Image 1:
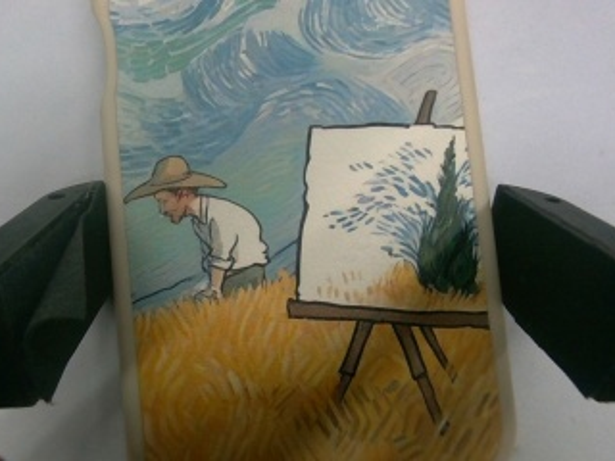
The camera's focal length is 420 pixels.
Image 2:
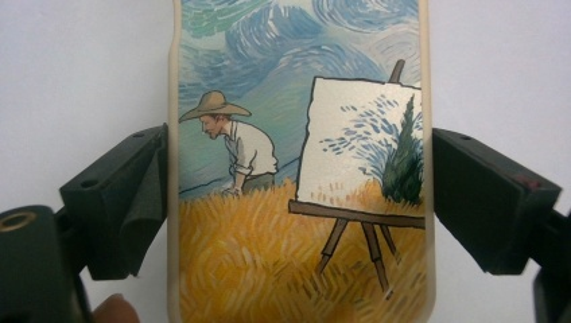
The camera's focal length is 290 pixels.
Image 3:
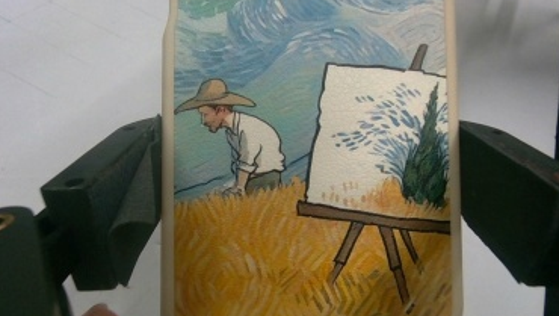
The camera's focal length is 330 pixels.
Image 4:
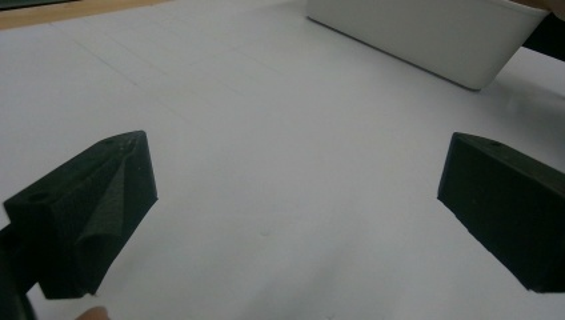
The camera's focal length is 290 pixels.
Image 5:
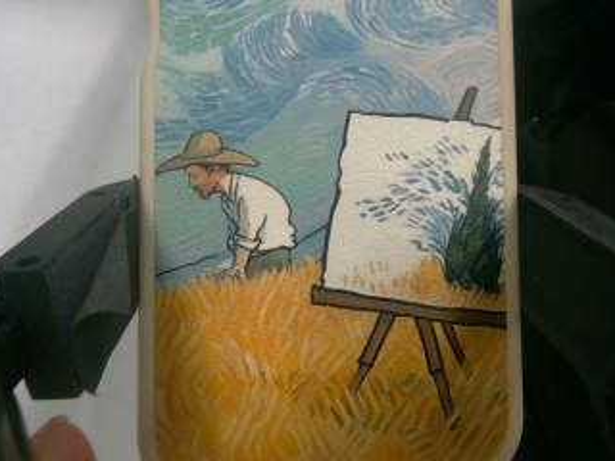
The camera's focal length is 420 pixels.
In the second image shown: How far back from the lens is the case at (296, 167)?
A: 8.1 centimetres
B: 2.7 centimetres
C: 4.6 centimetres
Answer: A
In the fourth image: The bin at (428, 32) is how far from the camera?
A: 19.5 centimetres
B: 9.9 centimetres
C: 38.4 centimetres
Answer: C
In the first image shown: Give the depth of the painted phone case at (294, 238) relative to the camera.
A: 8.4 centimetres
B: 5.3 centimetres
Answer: A
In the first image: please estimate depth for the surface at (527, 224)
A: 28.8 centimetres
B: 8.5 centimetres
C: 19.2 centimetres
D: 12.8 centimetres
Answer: B
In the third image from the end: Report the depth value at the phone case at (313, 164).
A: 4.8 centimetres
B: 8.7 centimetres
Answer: B
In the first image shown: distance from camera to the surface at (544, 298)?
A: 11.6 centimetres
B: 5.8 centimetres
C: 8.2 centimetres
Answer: C
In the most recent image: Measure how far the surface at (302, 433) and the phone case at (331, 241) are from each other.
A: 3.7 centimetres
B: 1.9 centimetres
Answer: A
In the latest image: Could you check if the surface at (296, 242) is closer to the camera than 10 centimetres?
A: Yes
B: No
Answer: A
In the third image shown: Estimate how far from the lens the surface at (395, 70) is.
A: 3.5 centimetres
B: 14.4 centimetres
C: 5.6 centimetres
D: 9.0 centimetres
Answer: D
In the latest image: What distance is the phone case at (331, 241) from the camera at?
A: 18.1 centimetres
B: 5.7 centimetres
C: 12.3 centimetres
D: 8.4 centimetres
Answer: D
